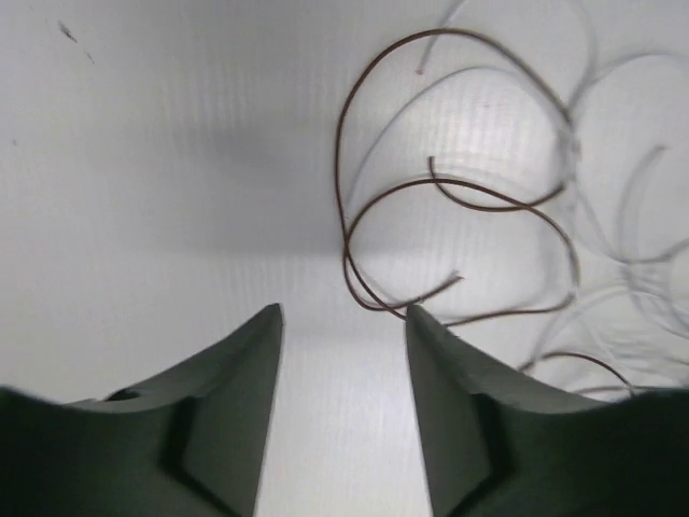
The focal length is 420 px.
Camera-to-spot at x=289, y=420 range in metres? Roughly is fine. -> Judging by eye, the spot at x=289, y=420 is 0.22 metres from the camera.
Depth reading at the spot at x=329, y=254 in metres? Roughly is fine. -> Looking through the camera, the spot at x=329, y=254 is about 0.19 metres away.
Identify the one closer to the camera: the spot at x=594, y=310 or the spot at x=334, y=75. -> Of the spot at x=334, y=75 and the spot at x=594, y=310, the one nearer the lens is the spot at x=334, y=75.
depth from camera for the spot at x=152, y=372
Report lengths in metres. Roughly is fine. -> Relative to the camera, the spot at x=152, y=372 sits at a depth of 0.21 metres.
